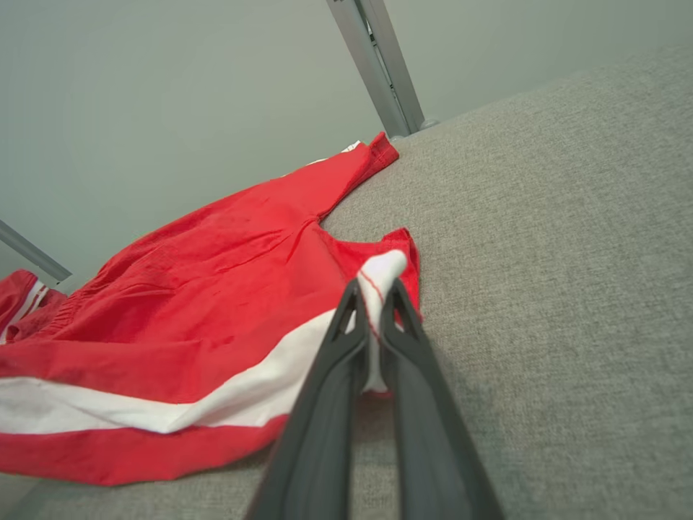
Point x=624, y=295 — depth? Report lengths in centimetres. Round it.
=> 13
How far back from the lens is point x=390, y=87? Report lengths in centimetres. Round it.
=> 55
What is the distance between the camera and point x=27, y=204? Report lengths in centimetres. Round it.
=> 74
Please tell me the depth of point x=493, y=142 as seen from the camera. Report lengths in centimetres. Round it.
=> 24
Straight-line distance, point x=390, y=87 to point x=626, y=220? Report lengths in centimetres. Round it.
=> 48
